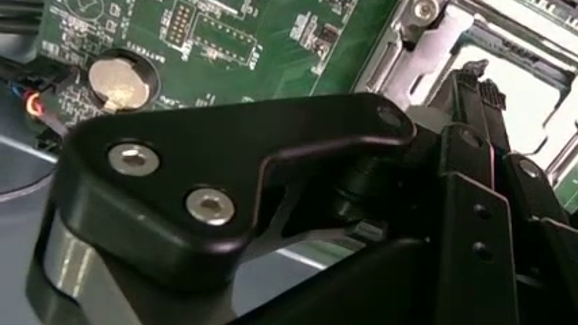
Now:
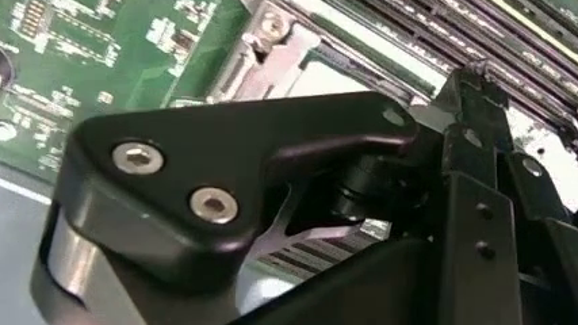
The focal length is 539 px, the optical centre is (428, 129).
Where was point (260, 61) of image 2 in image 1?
[409, 49]
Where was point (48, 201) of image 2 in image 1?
hidden
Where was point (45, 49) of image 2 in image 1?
[190, 56]
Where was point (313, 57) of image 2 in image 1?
[465, 41]
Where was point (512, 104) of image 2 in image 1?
out of view
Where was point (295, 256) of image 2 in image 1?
hidden
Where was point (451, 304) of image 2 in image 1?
on the gripper
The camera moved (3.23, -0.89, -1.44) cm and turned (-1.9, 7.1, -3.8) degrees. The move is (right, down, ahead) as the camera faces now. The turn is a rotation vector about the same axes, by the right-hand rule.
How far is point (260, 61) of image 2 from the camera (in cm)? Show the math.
Match in image 1: (409, 49)
Lens distortion: small
Without the rotation = (409, 49) rotated by (1.9, -7.1, 3.8) degrees = (347, 26)
Shift in x = 347 - 260 = 87 px
Pixels from centre = 347 - 428 = -81 px
Depth = (focal length * move right - pixels from centre * move ahead) / shift = (539 * 3.23 - (-81) * (-1.44)) / 87 = (1740.97 - 116.64) / 87 = 1624.33 / 87 = 18.7 cm
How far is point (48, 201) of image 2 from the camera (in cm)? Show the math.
Match in image 1: hidden, so can't triangulate
Estimated depth ~ 21.1 cm
